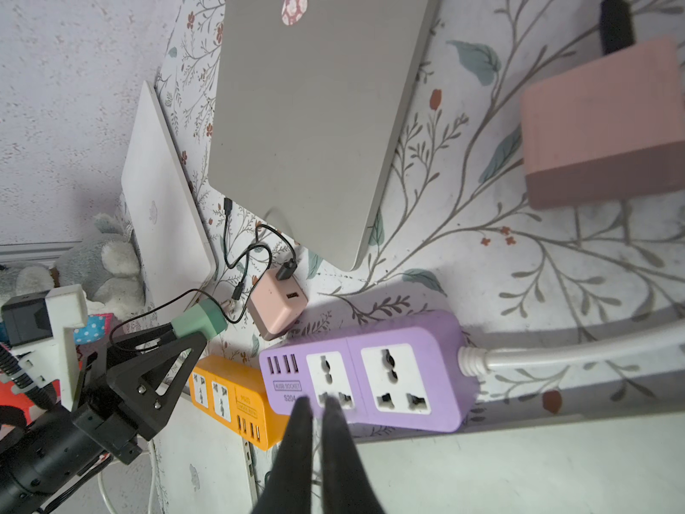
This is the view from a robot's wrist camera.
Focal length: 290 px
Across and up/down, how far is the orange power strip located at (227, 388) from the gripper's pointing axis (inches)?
left 3.6 in and down 6.1 in

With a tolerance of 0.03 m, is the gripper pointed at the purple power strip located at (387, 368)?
no

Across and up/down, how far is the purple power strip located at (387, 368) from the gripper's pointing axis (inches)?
right 1.5 in and down 1.5 in

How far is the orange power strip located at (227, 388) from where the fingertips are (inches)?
approx. 8.9 in

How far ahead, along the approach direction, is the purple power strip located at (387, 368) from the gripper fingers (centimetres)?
approx. 5.4 cm

